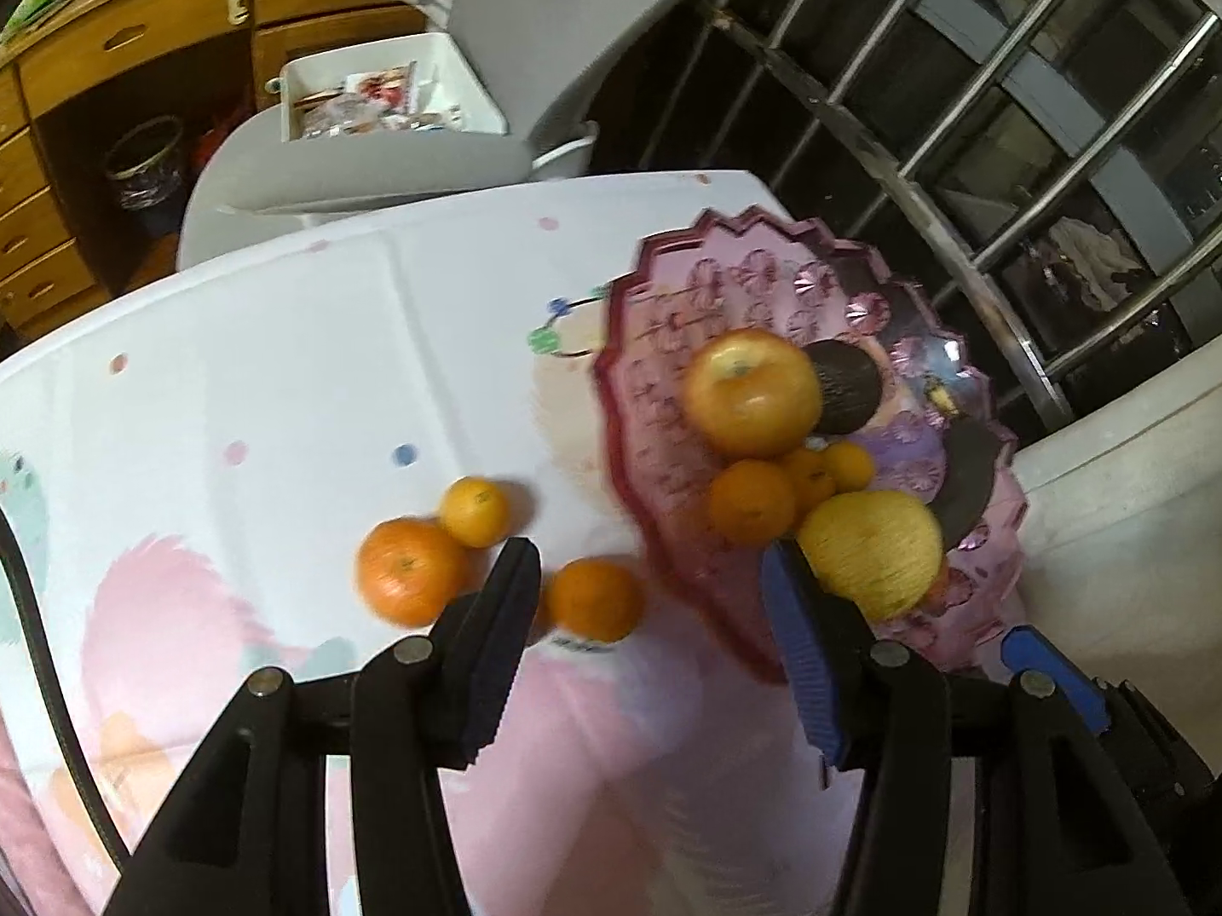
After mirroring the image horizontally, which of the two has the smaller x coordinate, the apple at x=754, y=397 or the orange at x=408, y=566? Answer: the apple
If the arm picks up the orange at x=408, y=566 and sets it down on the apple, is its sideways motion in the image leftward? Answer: no
